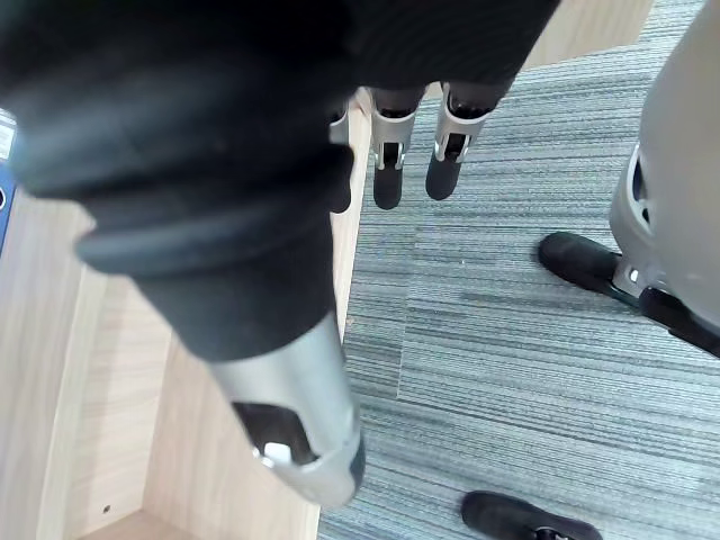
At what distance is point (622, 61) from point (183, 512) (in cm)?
107.4

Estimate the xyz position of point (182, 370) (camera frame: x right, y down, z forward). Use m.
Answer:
(-0.324, 0.171, 0.663)

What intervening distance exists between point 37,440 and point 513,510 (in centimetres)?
56.3

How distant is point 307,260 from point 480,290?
56.2 cm

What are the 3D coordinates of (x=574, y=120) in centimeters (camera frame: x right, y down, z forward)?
(36.6, -26.4, 55.3)

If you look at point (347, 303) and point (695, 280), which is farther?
point (347, 303)

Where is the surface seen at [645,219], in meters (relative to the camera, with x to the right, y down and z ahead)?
(0.177, -0.038, 0.202)

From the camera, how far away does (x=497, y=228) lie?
0.57m

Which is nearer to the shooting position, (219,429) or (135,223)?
(135,223)

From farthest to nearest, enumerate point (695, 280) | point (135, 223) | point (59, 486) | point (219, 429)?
1. point (219, 429)
2. point (59, 486)
3. point (695, 280)
4. point (135, 223)

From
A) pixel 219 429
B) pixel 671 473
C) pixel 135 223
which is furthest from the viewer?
pixel 219 429

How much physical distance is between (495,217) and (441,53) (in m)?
0.57

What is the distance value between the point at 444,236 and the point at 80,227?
0.51m

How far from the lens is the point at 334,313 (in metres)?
0.07

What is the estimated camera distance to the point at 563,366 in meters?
0.51

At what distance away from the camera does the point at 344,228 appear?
647mm

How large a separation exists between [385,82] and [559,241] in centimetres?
55.0

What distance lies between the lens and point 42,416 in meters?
0.23

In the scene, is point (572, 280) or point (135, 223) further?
point (572, 280)

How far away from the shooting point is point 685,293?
145 millimetres

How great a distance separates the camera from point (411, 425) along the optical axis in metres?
0.58

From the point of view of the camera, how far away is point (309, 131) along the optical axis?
0.05 m

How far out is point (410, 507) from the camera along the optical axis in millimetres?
565
